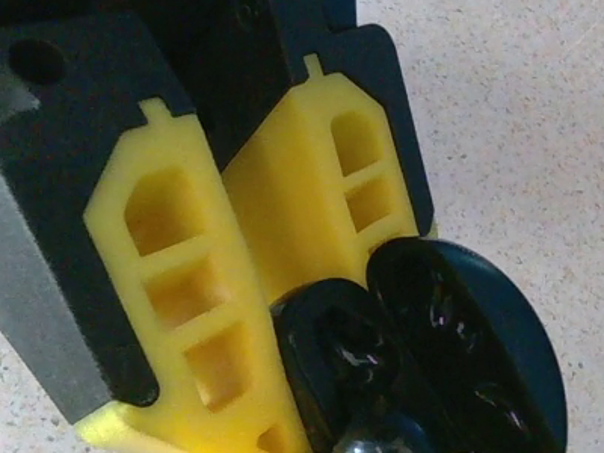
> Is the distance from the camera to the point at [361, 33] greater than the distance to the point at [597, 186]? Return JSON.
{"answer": false}
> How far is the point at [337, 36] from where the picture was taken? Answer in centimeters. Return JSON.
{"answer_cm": 9.6}
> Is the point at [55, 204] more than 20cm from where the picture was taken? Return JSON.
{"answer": false}
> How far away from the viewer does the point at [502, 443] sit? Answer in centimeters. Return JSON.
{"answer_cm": 9.0}
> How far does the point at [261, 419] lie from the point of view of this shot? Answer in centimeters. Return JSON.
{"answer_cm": 8.8}
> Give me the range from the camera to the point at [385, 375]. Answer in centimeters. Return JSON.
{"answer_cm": 9.2}
